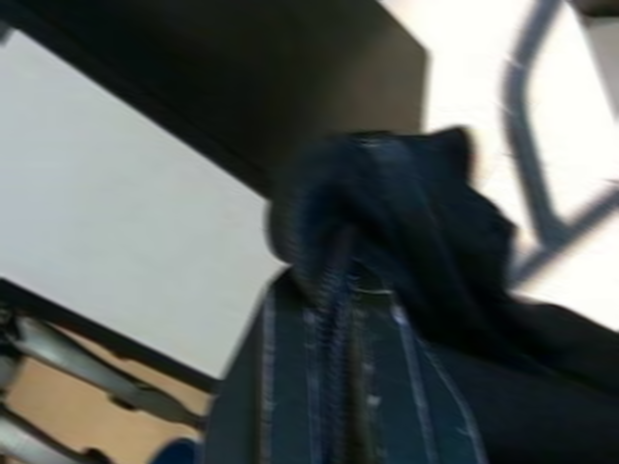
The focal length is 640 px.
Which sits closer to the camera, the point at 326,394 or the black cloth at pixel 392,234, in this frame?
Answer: Pretty sure it's the point at 326,394.
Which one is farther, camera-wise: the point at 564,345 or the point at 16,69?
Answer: The point at 16,69 is more distant.
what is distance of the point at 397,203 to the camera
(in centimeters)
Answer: The camera is 10.6 cm from the point at 397,203.
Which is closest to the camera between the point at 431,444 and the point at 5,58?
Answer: The point at 431,444, by the look of it.
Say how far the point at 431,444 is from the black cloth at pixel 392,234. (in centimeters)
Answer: I get 4.2 cm.
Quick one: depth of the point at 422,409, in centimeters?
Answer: Approximately 7.5 cm.
